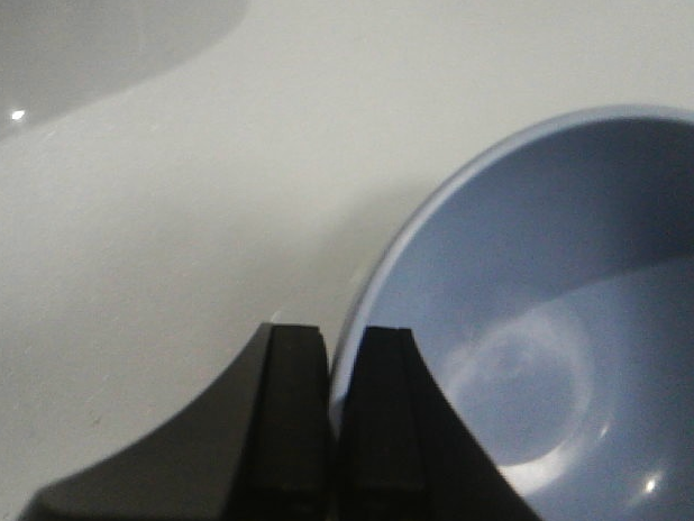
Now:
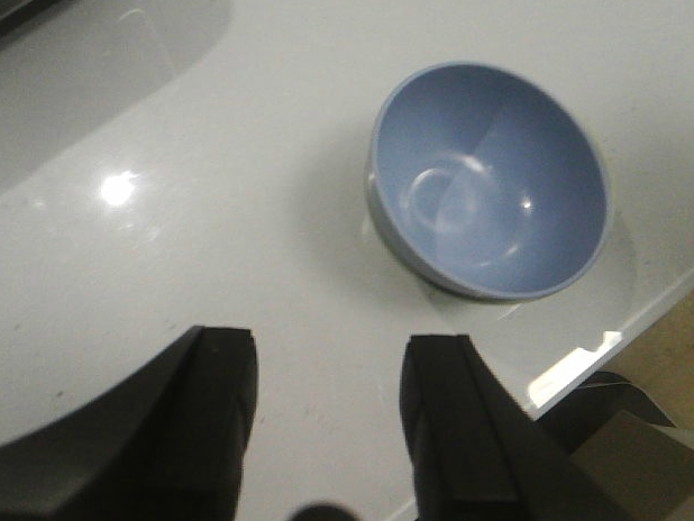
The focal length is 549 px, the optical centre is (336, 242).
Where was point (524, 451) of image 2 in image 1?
on the gripper
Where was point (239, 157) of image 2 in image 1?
[213, 207]
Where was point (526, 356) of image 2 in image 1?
hidden
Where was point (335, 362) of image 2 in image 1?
hidden
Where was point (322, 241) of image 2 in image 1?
hidden
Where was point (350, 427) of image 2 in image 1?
out of view
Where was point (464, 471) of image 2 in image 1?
on the gripper
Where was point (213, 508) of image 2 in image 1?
on the gripper
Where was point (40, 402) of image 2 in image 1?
out of view
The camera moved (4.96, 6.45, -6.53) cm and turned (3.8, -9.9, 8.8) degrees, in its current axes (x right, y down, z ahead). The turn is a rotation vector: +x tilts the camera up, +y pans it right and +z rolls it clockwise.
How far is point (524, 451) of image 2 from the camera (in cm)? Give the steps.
In image 1: it moves with the camera, so can't triangulate
Depth ≈ 7.9 cm
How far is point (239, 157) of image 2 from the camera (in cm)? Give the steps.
In image 1: (213, 207)
Lens distortion: small
Corrected for the turn = (213, 207) rotated by (-3.8, 9.9, -8.8) degrees = (309, 255)
Disparity in y = 255 − 157 = 98 px
Pixels from centre = 255 − 242 = 13 px
Depth = (focal length × move down − pixels from centre × move ahead) ÷ disparity = (549 × 6.45 − 13 × (-6.53)) ÷ 98 = (3541.05 − (-84.89)) ÷ 98 = 3625.94 ÷ 98 = 37.0 cm
